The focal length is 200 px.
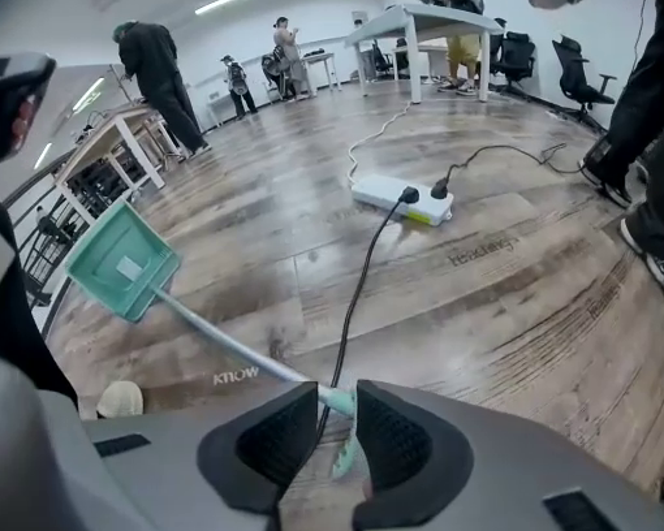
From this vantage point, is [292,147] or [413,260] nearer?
[413,260]

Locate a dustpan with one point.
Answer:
(340, 404)

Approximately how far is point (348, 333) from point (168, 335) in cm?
37.4

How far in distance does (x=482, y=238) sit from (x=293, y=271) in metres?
0.366

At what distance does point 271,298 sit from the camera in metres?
0.334

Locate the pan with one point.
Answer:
(121, 259)

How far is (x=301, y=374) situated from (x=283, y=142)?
116.4cm

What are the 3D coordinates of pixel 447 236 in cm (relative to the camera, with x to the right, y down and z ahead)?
(21.8, -5.9, 34.1)

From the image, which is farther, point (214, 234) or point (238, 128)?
point (238, 128)

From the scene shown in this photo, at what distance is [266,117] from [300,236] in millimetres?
2771

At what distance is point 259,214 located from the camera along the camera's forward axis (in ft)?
1.744

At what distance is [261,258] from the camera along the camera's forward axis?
40.9cm

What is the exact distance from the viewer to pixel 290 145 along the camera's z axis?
93.9 cm

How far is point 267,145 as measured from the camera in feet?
3.524

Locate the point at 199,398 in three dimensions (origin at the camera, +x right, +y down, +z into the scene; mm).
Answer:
(-211, 205, 235)

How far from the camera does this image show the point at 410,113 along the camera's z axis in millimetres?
996

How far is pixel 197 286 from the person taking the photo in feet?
1.314

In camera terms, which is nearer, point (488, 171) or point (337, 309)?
point (337, 309)

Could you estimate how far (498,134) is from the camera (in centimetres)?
66.3
